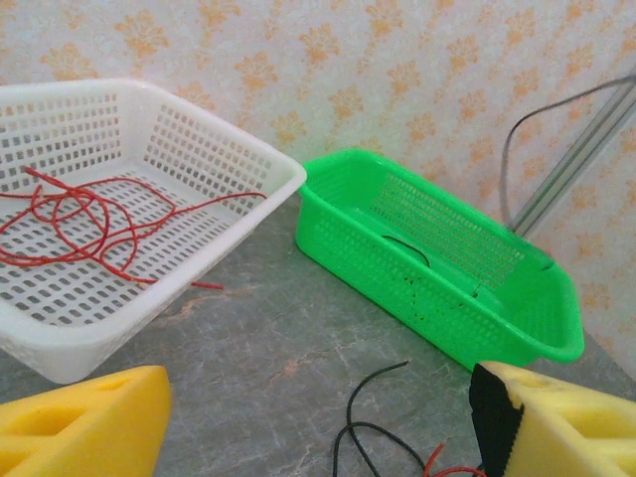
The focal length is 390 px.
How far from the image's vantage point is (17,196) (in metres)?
0.381

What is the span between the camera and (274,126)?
580 millimetres

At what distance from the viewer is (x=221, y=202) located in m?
0.502

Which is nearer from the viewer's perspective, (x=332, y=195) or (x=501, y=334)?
(x=501, y=334)

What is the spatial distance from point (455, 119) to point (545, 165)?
0.257 m

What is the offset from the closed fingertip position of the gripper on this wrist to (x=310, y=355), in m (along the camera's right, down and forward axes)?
(-0.004, 0.079, 0.291)

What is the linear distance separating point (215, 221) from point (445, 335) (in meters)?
0.305

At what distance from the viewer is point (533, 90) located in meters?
0.658

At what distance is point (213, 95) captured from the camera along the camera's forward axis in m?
0.530

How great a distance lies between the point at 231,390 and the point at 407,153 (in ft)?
1.643

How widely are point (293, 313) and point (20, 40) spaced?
435 millimetres

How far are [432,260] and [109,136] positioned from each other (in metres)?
0.492

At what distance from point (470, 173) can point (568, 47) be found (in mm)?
245

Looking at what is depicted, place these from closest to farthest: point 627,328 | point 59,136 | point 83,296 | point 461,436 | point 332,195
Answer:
point 83,296 → point 461,436 → point 59,136 → point 332,195 → point 627,328

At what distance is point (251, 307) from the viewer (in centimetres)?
40.5

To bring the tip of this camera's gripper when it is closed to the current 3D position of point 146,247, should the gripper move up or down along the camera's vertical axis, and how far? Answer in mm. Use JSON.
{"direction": "up", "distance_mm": 26}

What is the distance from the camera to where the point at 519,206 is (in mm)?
830

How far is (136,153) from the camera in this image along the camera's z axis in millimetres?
510

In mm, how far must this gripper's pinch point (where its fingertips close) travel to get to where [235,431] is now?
239

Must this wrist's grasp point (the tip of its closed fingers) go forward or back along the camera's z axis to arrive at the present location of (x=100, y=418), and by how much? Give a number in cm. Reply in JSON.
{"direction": "back", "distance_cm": 2.6}

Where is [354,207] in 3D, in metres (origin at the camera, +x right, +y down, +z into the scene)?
(0.069, -0.055, 0.662)

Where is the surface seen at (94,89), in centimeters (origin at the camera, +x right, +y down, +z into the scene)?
(-24.5, -16.8, 43.4)

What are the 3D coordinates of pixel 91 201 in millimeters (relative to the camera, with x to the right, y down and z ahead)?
(-229, -40, 402)

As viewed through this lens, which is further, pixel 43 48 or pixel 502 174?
pixel 502 174

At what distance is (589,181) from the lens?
744 millimetres

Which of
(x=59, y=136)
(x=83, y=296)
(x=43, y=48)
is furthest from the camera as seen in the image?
(x=43, y=48)

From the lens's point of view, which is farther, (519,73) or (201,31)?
(519,73)
